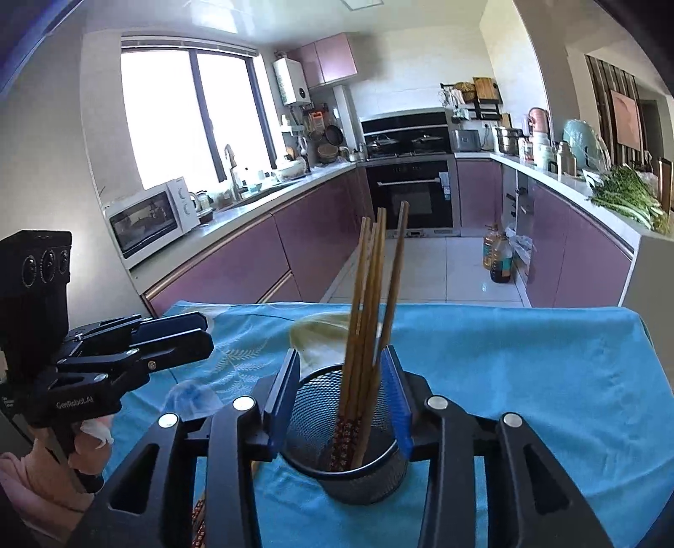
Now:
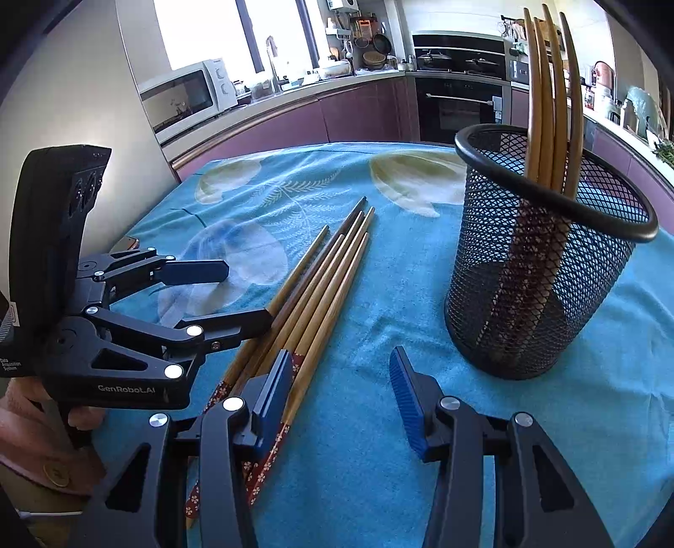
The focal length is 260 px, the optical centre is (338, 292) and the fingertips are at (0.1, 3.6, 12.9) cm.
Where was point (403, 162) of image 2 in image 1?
[313, 329]
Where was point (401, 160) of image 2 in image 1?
[312, 327]
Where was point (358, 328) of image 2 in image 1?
[269, 473]
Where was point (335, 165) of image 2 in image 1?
[264, 335]
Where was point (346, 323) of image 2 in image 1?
[262, 469]
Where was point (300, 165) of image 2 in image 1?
[240, 330]
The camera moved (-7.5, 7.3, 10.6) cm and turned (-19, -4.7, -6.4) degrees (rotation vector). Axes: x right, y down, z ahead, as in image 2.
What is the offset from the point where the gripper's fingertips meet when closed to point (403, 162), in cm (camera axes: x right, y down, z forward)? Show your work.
Same point in image 1: (313, 329)
Lens distortion: too large to triangulate
Depth ≈ 25.5 cm
Right of the camera ≈ 7.2 cm
Down from the camera ≈ -14.4 cm
Offset = (right, down, depth) - fingertips = (7.2, -14.4, 25.5) - (0.1, 3.6, 12.9) = (7.1, -18.0, 12.6) cm
If I closed now, would that point be between the fingertips? no
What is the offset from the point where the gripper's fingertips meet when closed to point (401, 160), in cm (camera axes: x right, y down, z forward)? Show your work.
Same point in image 1: (312, 327)
Lens distortion: too large to triangulate
Depth ≈ 25.7 cm
Right of the camera ≈ 7.1 cm
Down from the camera ≈ -14.7 cm
Offset = (right, down, depth) - fingertips = (7.1, -14.7, 25.7) - (0.1, 3.6, 12.9) = (7.0, -18.3, 12.8) cm
If I closed now, would that point be between the fingertips? no
